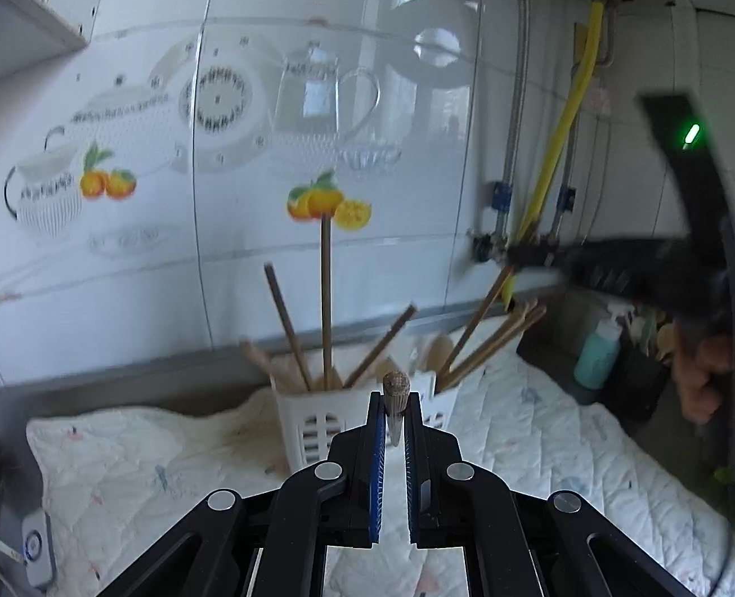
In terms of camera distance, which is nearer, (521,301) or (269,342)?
(269,342)

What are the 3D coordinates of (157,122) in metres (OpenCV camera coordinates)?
(-0.205, -0.170, 0.257)

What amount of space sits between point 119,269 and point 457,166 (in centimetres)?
42.3

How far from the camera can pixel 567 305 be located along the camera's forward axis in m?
0.62

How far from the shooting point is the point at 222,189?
1.044ft

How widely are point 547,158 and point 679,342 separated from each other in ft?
1.25

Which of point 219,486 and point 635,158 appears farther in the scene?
point 635,158

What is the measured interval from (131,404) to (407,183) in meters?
0.43

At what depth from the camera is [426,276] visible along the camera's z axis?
18.92 inches

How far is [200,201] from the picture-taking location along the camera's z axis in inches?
12.30

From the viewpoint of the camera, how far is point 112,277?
11.63 inches

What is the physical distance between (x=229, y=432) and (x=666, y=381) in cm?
67.6

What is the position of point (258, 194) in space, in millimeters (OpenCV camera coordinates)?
(-114, -108, 337)

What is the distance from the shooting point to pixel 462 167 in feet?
1.41

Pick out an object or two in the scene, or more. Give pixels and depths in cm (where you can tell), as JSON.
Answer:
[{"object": "holder", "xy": [363, 413]}, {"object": "cloth", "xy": [534, 447], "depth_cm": 39.4}]

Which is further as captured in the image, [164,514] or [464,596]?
[164,514]

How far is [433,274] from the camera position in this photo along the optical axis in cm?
48.3

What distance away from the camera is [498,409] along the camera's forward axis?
46.4 cm
